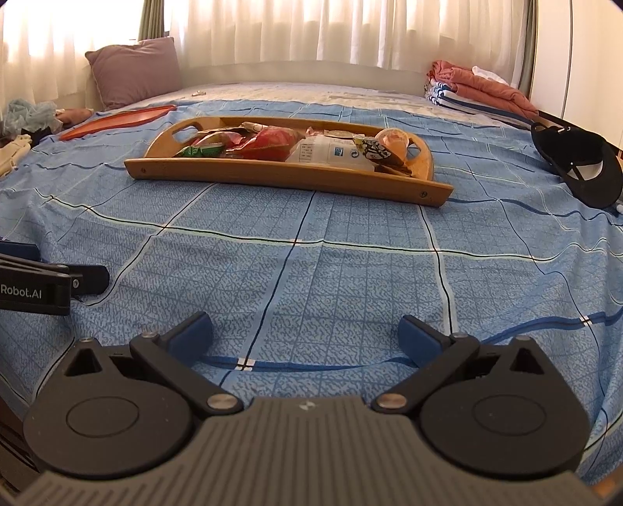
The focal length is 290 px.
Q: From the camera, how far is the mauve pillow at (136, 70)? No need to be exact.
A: Depth: 114 centimetres.
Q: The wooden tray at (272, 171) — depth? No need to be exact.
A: Roughly 28 centimetres.
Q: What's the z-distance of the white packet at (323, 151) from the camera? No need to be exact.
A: About 30 centimetres from the camera.
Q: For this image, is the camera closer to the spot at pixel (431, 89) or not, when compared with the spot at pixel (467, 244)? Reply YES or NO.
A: NO
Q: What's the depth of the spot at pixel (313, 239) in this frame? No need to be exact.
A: Close to 22 centimetres.
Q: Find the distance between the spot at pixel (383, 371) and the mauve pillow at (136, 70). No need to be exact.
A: I'd say 172 centimetres.
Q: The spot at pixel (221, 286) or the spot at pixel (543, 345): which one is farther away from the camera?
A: The more distant is the spot at pixel (221, 286).
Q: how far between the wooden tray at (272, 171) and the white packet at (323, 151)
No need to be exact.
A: About 6 centimetres.
